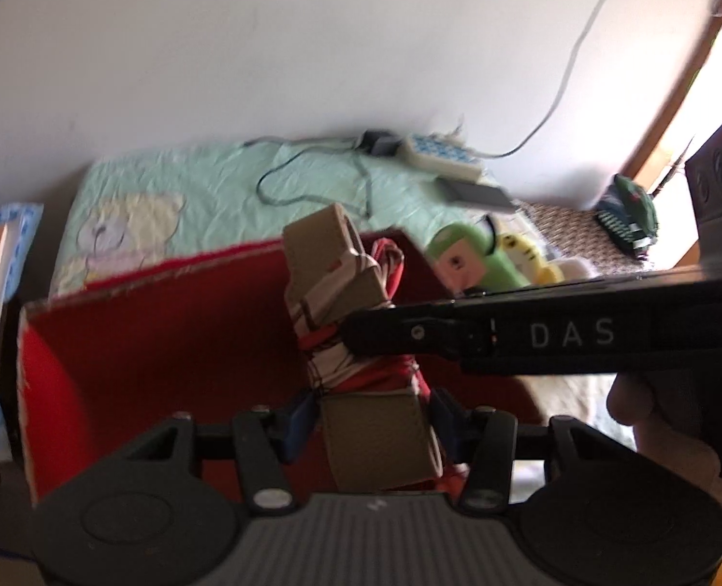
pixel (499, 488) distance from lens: 0.060 meters
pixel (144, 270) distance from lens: 0.194 meters
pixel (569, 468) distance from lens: 0.061 meters
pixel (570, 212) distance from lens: 1.063 meters
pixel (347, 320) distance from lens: 0.140 meters
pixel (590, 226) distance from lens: 1.053 meters
